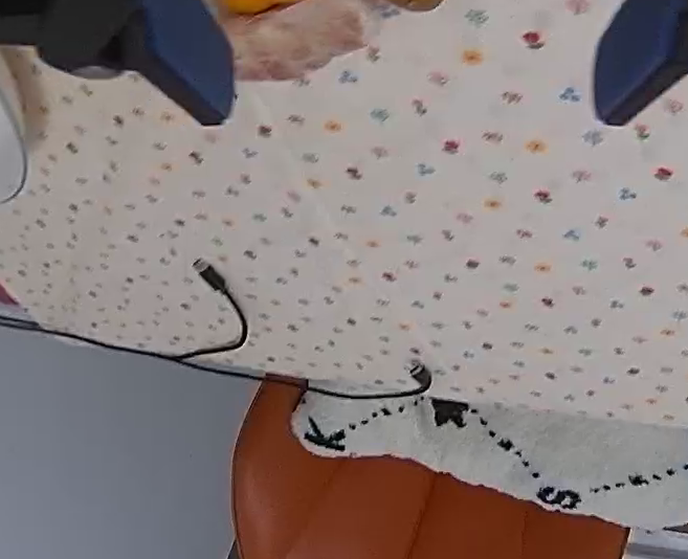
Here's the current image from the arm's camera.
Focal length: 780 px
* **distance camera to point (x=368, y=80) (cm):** 30.6
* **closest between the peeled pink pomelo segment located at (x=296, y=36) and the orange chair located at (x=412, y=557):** peeled pink pomelo segment
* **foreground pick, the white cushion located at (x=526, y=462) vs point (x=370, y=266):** point (x=370, y=266)
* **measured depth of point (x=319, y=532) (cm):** 91.7
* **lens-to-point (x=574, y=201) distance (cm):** 32.5
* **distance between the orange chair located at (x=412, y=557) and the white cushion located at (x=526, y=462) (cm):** 21.7
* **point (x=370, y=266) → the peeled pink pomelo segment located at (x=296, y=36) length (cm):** 18.6
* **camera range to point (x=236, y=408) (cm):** 182.9
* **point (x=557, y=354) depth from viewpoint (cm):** 44.5
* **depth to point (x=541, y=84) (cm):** 27.6
